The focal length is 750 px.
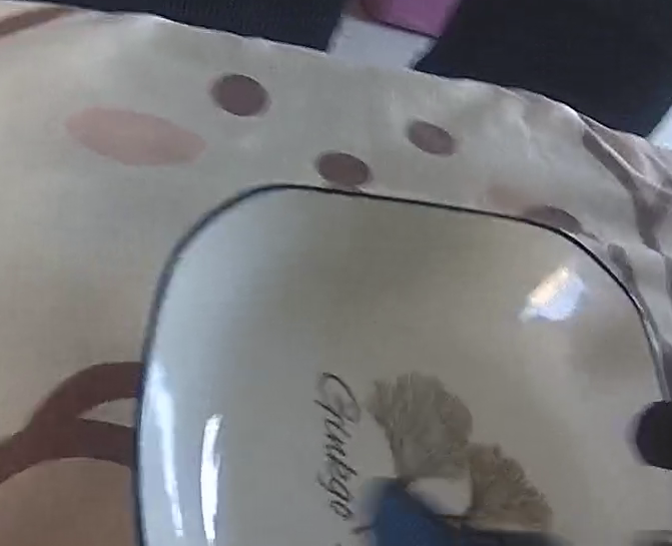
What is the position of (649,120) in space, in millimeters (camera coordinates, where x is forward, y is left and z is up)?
(1008, -464, 220)

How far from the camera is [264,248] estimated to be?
0.186m

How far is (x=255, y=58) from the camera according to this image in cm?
33.3

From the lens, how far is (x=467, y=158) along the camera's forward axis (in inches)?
13.65

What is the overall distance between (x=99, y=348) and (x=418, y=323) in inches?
3.91

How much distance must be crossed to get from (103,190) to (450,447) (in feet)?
0.493

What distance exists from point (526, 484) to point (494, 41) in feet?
2.670

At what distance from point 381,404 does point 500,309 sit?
0.051 meters

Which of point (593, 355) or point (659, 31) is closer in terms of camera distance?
point (593, 355)

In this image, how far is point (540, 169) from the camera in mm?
364

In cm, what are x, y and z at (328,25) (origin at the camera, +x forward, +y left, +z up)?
(80.7, 0.0, 27.5)

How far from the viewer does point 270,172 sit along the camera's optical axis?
29.6 centimetres

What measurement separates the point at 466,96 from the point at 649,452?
0.700 ft

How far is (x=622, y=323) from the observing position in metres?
0.234

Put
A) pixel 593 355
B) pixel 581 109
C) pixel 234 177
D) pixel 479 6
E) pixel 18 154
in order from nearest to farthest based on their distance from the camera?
1. pixel 593 355
2. pixel 18 154
3. pixel 234 177
4. pixel 479 6
5. pixel 581 109

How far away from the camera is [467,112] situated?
368 mm

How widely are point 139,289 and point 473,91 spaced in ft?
0.715

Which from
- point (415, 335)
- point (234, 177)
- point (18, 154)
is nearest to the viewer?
point (415, 335)

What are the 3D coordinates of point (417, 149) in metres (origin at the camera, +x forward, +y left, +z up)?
(0.337, -0.038, 0.055)

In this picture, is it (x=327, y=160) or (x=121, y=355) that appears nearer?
(x=121, y=355)

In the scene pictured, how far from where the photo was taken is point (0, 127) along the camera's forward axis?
258 mm

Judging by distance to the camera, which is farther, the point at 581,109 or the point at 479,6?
the point at 581,109

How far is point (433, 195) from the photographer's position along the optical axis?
325 millimetres
